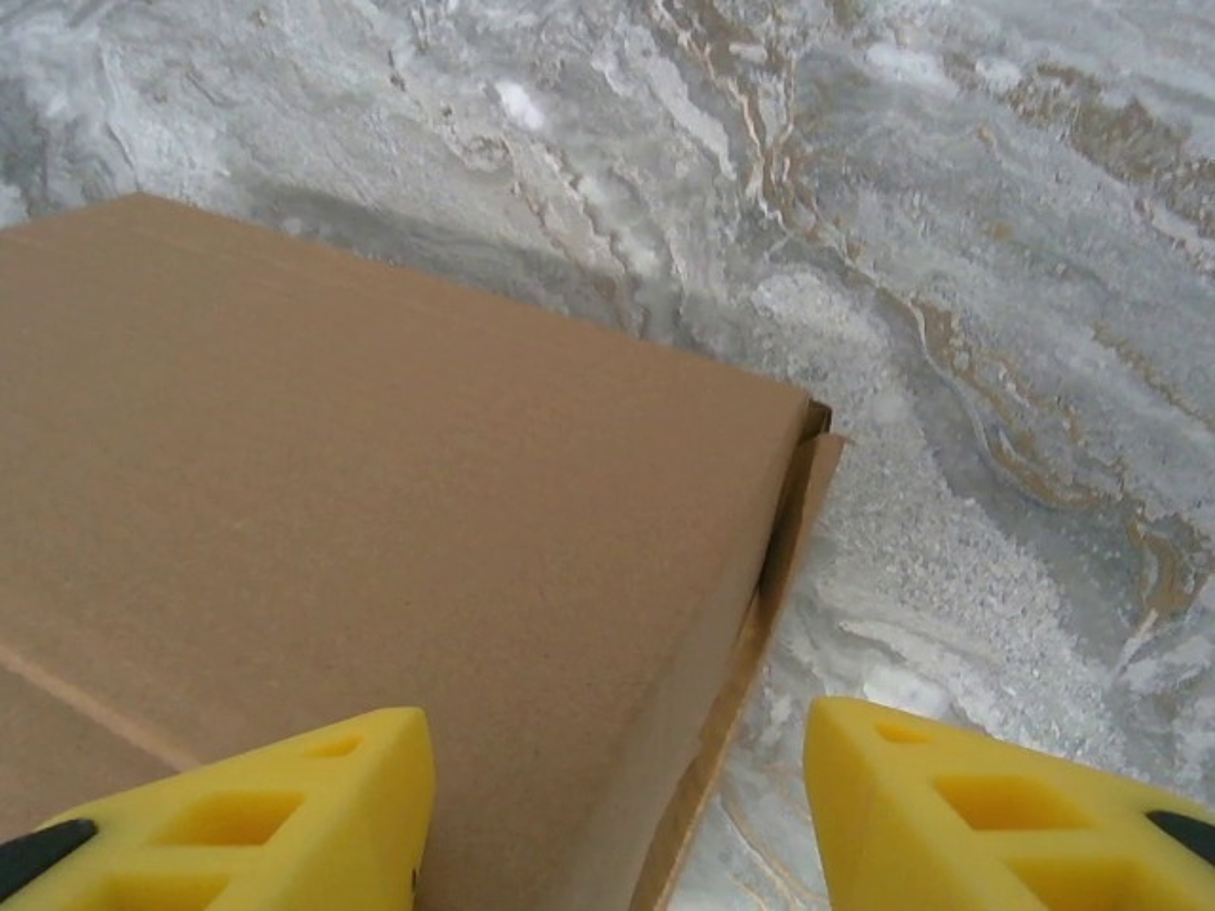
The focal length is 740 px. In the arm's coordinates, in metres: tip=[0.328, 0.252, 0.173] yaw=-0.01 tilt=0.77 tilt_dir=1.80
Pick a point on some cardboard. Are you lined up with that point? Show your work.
Cardboard: at (317, 484)
Where the gripper would land if it went straight down: (723, 704)
Gap right in the picture ≈ -0.073 m
Gap up in the picture ≈ 0.048 m
Picture right, in the arm's axes = (cos(yaw), sin(yaw)) = (cos(-0.01), sin(-0.01)) = (1.000, -0.010)
Picture up, in the arm's axes = (-sin(yaw), cos(yaw)) = (0.010, 1.000)
Move = gap right × picture right + gap up × picture up = -0.073 × (1.000, -0.010) + 0.048 × (0.010, 1.000) = (-0.073, 0.049) m
Goal = tip + move = (0.328, 0.252) + (-0.073, 0.049) = (0.255, 0.301) m
Distance to move = √((-0.073)² + 0.049²) = 0.088 m
Lined up (within 0.02 m)? 0.088 ≥ 0.02, so no
